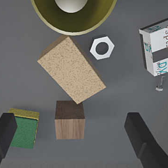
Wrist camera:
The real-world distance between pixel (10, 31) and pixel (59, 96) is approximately 17 cm.
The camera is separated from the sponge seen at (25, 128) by 33 cm.
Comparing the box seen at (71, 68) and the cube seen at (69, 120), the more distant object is the cube.
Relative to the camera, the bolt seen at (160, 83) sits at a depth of 33 cm.
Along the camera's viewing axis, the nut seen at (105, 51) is 27 cm out.
